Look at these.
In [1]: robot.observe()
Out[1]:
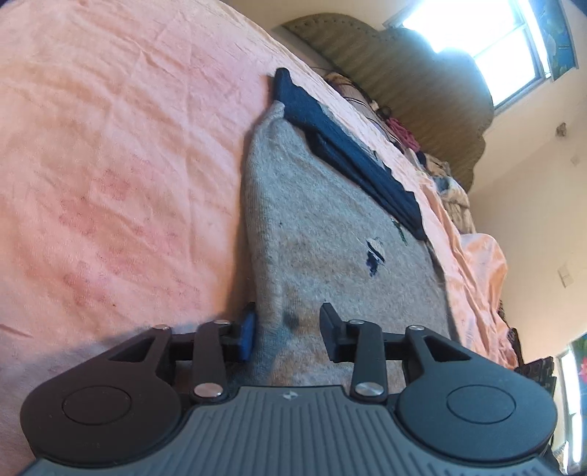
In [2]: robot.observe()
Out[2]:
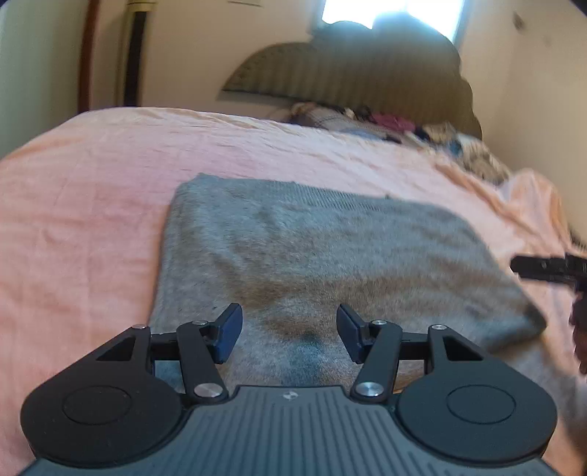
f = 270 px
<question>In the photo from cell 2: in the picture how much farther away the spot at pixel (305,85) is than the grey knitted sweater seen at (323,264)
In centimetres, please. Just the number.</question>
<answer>103.1</answer>
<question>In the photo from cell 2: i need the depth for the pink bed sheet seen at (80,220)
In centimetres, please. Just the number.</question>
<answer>20.8</answer>
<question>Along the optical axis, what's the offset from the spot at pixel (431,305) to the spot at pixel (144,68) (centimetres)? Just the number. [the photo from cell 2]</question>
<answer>67.0</answer>
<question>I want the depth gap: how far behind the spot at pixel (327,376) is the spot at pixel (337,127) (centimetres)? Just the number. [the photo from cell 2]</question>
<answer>84.9</answer>
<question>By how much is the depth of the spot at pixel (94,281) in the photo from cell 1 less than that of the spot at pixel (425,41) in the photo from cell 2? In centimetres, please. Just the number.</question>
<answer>110.8</answer>
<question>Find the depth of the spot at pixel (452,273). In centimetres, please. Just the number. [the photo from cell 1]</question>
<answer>57.5</answer>
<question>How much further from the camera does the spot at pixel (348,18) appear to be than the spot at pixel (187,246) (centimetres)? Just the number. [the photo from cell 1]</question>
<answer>87.8</answer>
